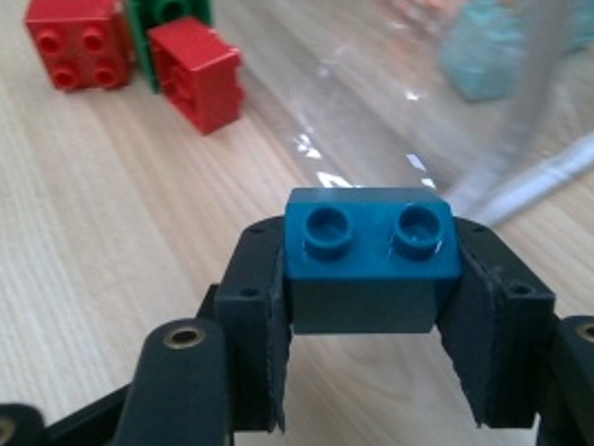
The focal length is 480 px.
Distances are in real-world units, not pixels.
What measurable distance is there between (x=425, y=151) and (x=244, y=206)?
0.078m

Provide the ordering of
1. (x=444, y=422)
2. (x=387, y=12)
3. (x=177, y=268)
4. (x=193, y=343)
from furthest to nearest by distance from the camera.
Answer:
(x=387, y=12), (x=177, y=268), (x=444, y=422), (x=193, y=343)

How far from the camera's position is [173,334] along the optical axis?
0.224 feet

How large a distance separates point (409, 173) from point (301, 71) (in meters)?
0.075

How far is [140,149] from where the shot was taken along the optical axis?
191 millimetres

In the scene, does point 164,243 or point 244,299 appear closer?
point 244,299

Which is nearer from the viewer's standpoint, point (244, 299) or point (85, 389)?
point (244, 299)

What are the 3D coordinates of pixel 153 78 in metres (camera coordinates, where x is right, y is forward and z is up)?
(-0.060, 0.205, 0.061)

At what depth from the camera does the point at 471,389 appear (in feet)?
0.254

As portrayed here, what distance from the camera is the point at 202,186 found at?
181 mm

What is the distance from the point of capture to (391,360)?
143 millimetres

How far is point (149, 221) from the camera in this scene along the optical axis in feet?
0.561

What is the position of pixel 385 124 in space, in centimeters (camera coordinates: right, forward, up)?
(3.8, 20.4, 4.2)

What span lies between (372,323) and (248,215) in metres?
0.089

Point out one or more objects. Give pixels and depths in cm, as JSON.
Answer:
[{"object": "blue brick", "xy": [372, 257], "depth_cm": 8.4}, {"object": "red brick", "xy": [78, 40], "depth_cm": 19.2}, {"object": "green brick", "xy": [171, 7], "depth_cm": 19.0}]

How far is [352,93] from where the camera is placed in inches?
8.47

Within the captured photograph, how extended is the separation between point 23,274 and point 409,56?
0.621ft

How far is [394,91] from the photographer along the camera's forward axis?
21.7cm
